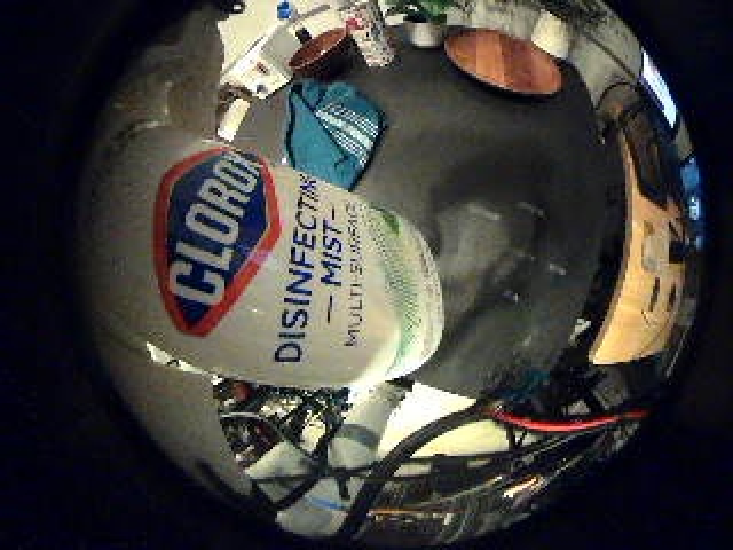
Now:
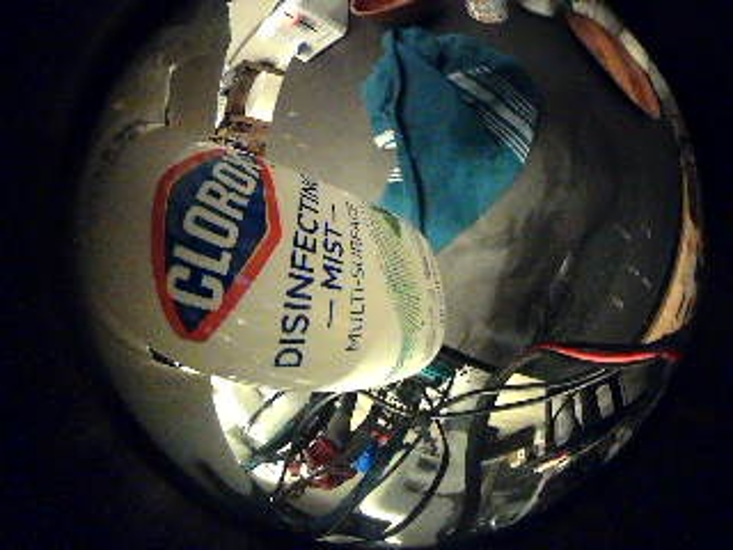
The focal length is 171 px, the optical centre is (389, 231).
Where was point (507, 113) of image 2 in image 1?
[354, 131]
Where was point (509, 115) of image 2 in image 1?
[356, 133]
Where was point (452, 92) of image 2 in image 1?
[317, 123]
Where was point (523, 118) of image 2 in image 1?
[366, 132]
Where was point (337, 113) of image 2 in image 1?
[268, 141]
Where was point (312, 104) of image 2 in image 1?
[257, 133]
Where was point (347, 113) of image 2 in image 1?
[273, 141]
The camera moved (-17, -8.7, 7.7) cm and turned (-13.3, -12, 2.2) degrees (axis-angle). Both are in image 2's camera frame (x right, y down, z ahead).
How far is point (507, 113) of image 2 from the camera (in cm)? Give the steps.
In image 1: (354, 131)
Lens distortion: too large to triangulate
Depth ≈ 16.4 cm
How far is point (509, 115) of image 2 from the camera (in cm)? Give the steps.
In image 1: (356, 133)
Lens distortion: too large to triangulate
Depth ≈ 16.4 cm
